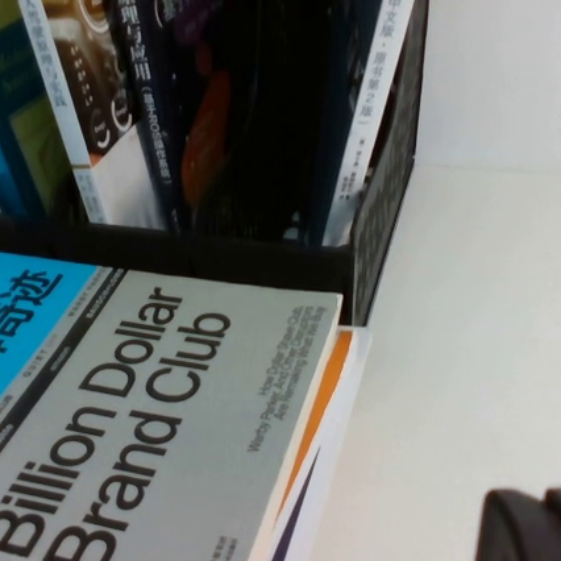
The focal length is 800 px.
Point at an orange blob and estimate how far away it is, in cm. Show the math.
Location: (206, 131)
Edges: (193, 207), (222, 70)
Size in the image = sqrt((222 - 193)^2 + (207 - 70)^2) = 140 px
Real size: about 9.2 cm
Depth = focal length * real size / size in the image = 800 * 9.2 / 140 = 52.6 cm
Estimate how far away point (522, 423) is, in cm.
41.3
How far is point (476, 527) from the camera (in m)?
0.367
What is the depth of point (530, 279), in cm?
50.4
